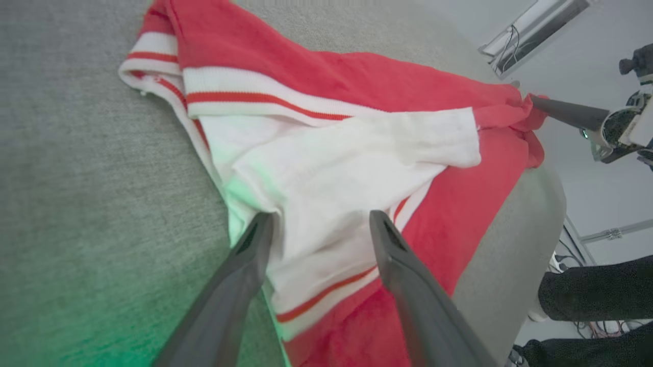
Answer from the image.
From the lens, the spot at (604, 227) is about 0.984 m away.
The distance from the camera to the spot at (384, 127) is 0.140 m.
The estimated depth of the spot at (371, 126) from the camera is 0.137 m.
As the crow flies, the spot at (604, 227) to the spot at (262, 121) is 1.502 m.
